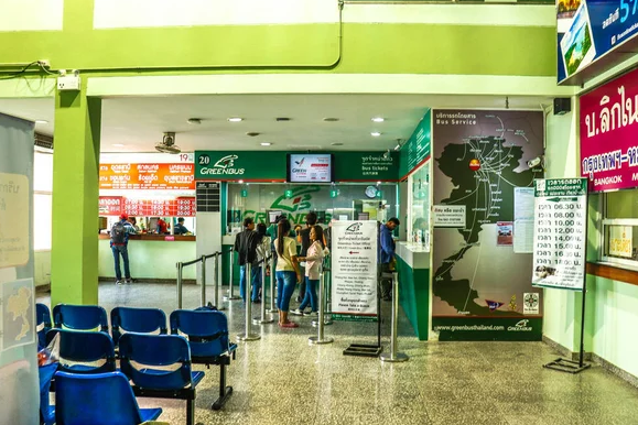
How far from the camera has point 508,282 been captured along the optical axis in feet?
20.5

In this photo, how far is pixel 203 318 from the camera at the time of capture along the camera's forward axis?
4.09 m

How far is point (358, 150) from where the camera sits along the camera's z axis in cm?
1076

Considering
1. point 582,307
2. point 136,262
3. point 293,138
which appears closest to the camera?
point 582,307

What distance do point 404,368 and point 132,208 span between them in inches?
367

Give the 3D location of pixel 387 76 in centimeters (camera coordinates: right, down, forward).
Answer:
(74, -148, 572)

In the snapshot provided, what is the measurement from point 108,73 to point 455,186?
13.8ft

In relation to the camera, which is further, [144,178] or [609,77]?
[144,178]

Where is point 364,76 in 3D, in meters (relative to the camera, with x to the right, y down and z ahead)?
(0.49, -1.48, 5.73)

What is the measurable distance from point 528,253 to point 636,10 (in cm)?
305

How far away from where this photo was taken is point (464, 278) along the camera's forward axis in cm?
626

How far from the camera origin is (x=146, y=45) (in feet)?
19.4

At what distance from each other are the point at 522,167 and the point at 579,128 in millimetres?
852

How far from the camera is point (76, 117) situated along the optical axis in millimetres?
5944

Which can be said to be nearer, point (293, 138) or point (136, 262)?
point (293, 138)

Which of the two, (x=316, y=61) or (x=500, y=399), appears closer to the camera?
(x=500, y=399)

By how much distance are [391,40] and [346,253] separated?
7.89ft

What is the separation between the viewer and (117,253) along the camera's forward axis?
11159mm

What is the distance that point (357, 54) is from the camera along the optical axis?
226 inches

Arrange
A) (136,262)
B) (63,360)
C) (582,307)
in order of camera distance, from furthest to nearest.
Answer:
(136,262) > (582,307) > (63,360)

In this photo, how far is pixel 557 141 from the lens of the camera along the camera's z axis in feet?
19.7

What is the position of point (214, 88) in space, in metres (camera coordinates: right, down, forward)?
(-1.16, -1.37, 5.85)

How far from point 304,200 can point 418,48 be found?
19.1 feet
